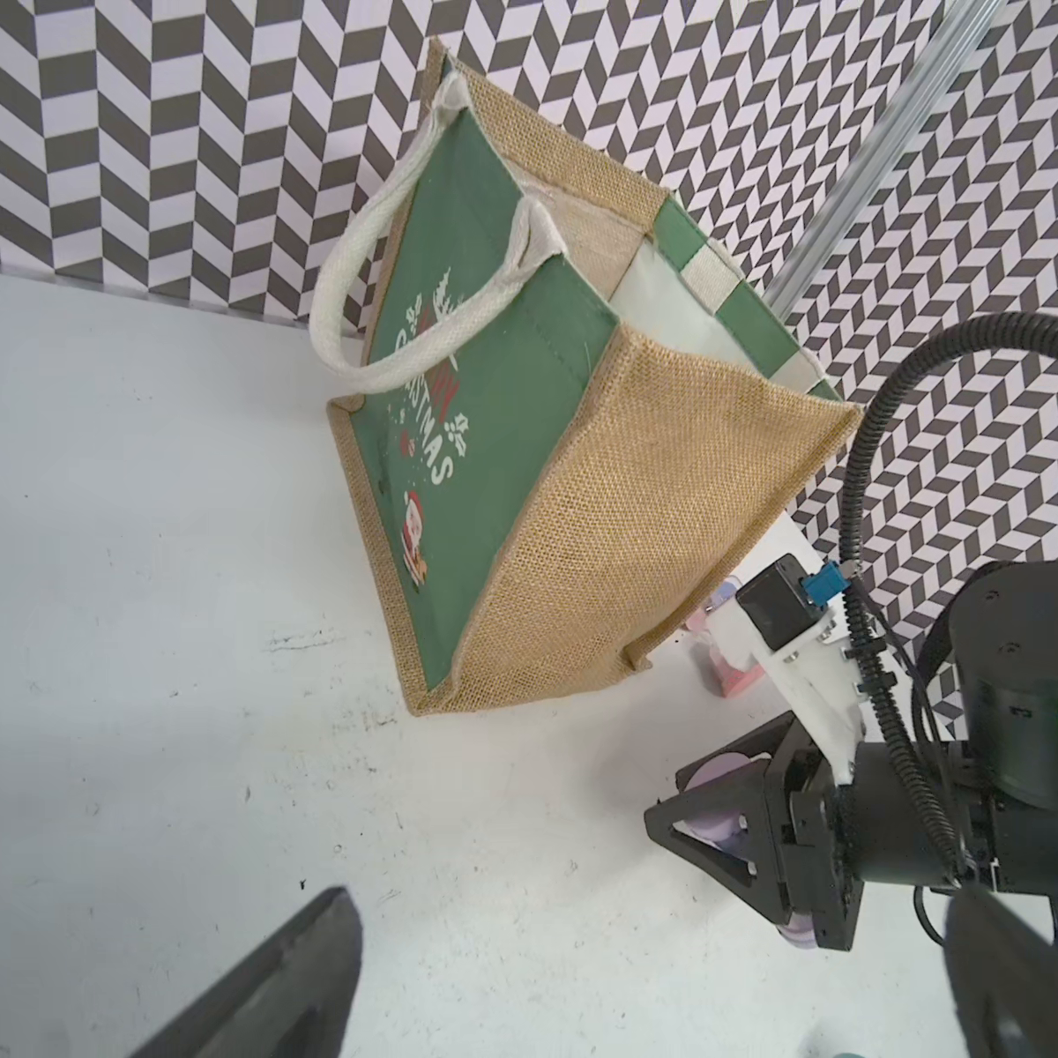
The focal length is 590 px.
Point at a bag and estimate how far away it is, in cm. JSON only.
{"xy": [584, 435], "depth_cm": 23.3}
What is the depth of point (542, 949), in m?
0.29
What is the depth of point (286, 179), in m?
0.43
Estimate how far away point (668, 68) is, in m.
0.51
